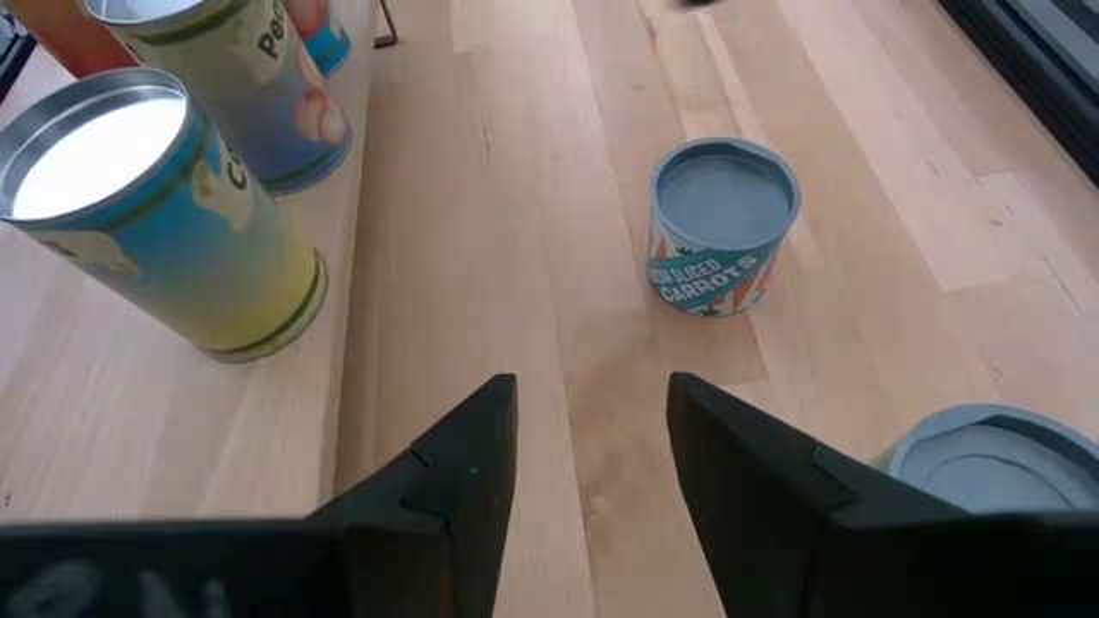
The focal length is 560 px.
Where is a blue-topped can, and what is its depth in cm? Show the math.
Location: (727, 194)
Edge pixels: (720, 314), (728, 139)
Size in the image = sqrt((728 - 720)**2 + (314 - 139)**2) = 175 px
True size ~ 8.3 cm
Distance = focal length * true size / size in the image = 560 * 8.3 / 175 = 26.6 cm
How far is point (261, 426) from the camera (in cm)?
22.5
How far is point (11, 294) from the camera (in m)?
0.279
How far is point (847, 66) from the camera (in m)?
0.357
